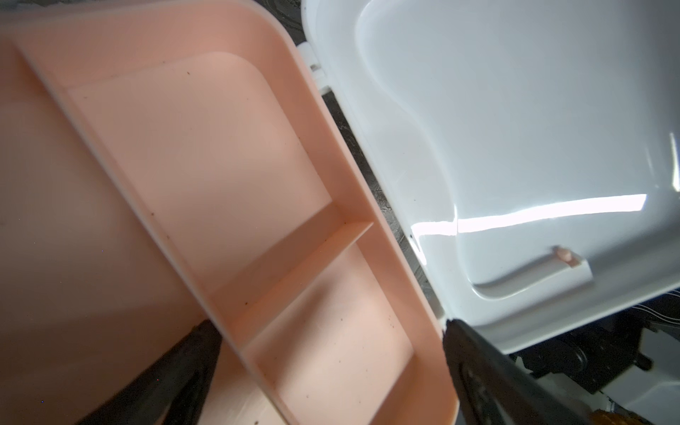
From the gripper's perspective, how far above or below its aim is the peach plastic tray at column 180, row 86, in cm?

up by 8.3 centimetres

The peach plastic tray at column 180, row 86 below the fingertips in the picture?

no

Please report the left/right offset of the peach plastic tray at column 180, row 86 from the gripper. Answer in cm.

left by 6.4 centimetres

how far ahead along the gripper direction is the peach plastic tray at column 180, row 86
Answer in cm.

4.7 centimetres

